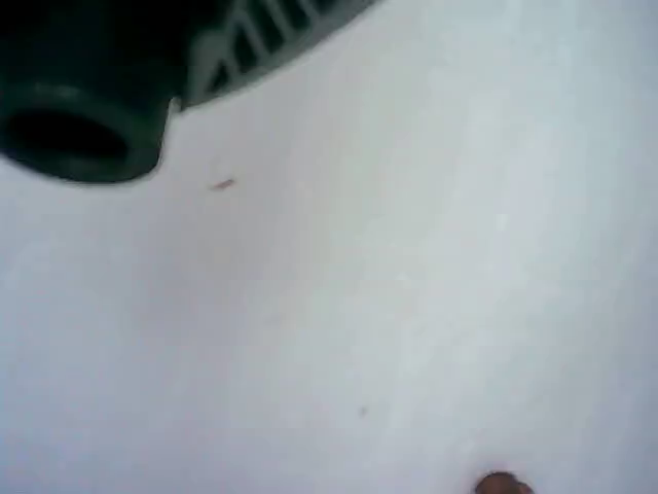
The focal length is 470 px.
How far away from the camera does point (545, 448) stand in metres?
0.24

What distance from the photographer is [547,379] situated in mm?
253

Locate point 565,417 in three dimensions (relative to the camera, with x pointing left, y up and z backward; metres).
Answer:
(-0.128, -0.093, -0.247)

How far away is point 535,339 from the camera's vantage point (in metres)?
0.26

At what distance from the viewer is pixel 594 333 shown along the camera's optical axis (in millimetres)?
254

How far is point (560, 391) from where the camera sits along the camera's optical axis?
0.25 meters

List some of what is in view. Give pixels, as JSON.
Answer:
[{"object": "sleeve", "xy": [83, 129]}]

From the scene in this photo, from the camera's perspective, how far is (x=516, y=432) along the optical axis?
24.9 centimetres

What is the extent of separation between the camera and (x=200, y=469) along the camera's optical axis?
27.5 cm

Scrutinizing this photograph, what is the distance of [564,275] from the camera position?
0.26 metres
